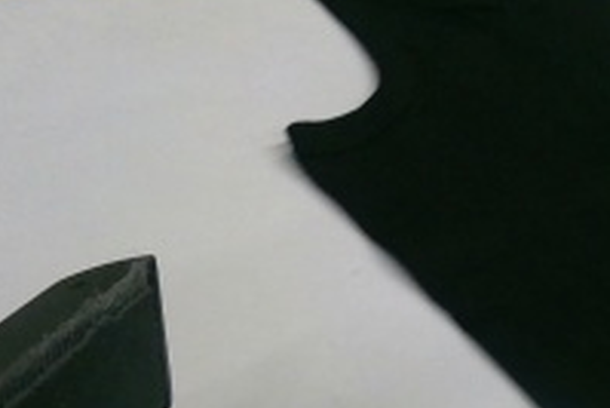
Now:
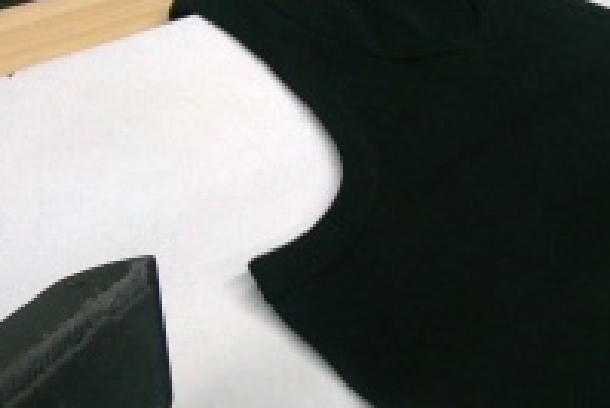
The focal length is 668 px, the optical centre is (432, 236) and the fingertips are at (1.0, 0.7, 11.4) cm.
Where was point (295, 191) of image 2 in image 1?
[335, 90]
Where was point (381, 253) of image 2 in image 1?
[407, 141]
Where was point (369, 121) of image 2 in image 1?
[407, 49]
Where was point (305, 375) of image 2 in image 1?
[325, 220]
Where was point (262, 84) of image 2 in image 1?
[314, 14]
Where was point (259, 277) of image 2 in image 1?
[295, 140]
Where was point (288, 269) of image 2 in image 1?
[321, 140]
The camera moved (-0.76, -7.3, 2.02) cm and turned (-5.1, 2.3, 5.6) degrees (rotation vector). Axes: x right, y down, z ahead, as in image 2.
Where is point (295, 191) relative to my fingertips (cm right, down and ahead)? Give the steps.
Match in image 1: (335, 90)
Lens distortion: small
With the camera's turn undone = (335, 90) rotated by (5.1, -2.3, -5.6) degrees = (288, 37)
Disparity in y = 37 - 191 = -154 px
Pixels from centre = 37 - 236 = -199 px
Depth = (focal length * move down - pixels from centre * move ahead) / disparity = (668 * (-7.3) - (-199) * 2.02) / (-154) = (-4876.4 - (-401.98)) / (-154) = -4474.42 / (-154) = 29.1 cm
Right of the camera = (x - centre x) * depth / focal length = (295 - 432) * 29.1 / 668 = -6.0 cm
Down from the camera = (y - centre y) * depth / focal length = (191 - 236) * 29.1 / 668 = -2.0 cm
From the fingertips = (right, down, depth) - fingertips = (-6.0, -2.0, 29.1) - (1.0, 0.7, 11.4) = (-7.0, -2.7, 17.7) cm
Is that point where the fingertips would close? no
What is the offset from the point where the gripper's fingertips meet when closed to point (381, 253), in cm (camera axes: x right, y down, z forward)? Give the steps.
Match in image 1: (407, 141)
Lens distortion: small
With the camera's turn undone = (407, 141) rotated by (5.1, -2.3, -5.6) degrees = (367, 83)
Disparity in y = 83 - 253 = -170 px
Pixels from centre = 83 - 236 = -153 px
Depth = (focal length * move down - pixels from centre * move ahead) / disparity = (668 * (-7.3) - (-153) * 2.02) / (-170) = (-4876.4 - (-309.06)) / (-170) = -4567.34 / (-170) = 26.9 cm
Right of the camera = (x - centre x) * depth / focal length = (381 - 432) * 26.9 / 668 = -2.1 cm
Down from the camera = (y - centre y) * depth / focal length = (253 - 236) * 26.9 / 668 = 0.7 cm
From the fingertips = (right, down, depth) - fingertips = (-2.1, 0.7, 26.9) - (1.0, 0.7, 11.4) = (-3.1, 0.0, 15.5) cm
Is that point where the fingertips would close? no
